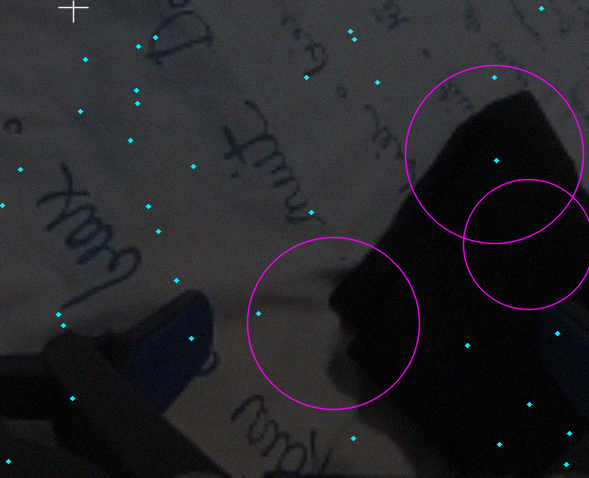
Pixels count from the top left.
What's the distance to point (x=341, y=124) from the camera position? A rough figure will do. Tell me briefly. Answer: Point (x=341, y=124) lies at roughly 24 centimeters from the camera.
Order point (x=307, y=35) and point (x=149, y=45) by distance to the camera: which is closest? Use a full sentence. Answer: Comparing how far point (x=307, y=35) and point (x=149, y=45) are from the camera, the nearer is point (x=149, y=45).
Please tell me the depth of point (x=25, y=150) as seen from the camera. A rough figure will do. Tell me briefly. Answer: Point (x=25, y=150) lies at roughly 16 centimeters from the camera.
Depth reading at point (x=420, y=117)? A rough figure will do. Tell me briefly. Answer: The scene depth at point (x=420, y=117) is 28 centimeters.
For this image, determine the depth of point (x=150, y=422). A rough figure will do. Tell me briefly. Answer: The camera is separated from point (x=150, y=422) by 8 centimeters.
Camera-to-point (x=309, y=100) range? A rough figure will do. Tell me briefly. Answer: Looking through the camera, point (x=309, y=100) is about 23 centimeters away.
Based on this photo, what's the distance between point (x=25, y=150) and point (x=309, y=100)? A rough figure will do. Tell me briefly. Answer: The estimated distance from point (x=309, y=100) to point (x=25, y=150) is 11 centimeters.
